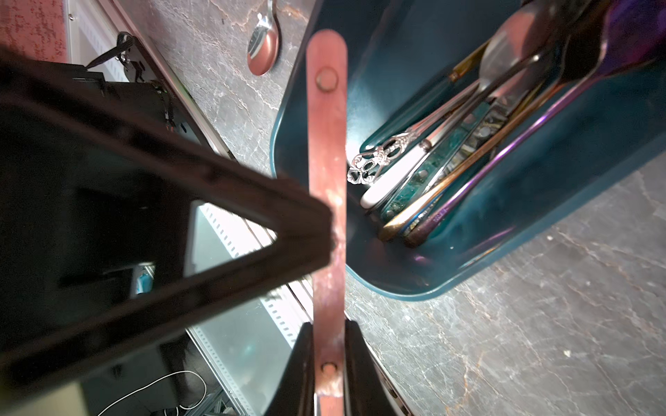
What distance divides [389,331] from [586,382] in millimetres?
163

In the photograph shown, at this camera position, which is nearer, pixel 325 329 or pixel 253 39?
pixel 325 329

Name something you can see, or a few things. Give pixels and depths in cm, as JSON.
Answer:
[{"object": "loose spoon", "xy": [264, 47], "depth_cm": 22.8}]

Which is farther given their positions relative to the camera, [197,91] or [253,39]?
[197,91]

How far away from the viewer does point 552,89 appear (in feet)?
0.43

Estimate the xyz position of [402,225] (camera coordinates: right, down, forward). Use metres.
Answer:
(0.065, 0.018, 0.205)

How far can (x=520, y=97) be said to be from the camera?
0.457ft

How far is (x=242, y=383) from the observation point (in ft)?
1.92

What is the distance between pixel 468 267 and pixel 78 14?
0.70m

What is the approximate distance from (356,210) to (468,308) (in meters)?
0.13

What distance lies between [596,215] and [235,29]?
344mm

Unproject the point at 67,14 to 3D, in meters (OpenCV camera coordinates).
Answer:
(-0.496, -0.335, 0.441)

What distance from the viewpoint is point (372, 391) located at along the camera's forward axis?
64mm

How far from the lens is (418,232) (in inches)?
7.93

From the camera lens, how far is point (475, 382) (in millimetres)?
239

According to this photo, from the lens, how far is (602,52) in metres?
0.11

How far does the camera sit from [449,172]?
0.570ft

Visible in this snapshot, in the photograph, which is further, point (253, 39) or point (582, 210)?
point (253, 39)
